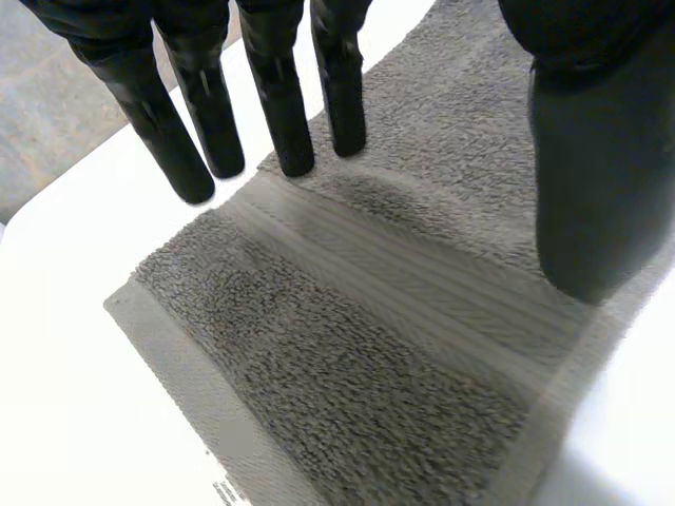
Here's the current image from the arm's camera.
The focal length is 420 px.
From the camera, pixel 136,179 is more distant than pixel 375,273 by 29.0 cm.
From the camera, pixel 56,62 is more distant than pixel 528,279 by 42.6 cm.
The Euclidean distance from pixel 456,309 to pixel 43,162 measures 67.2 cm.
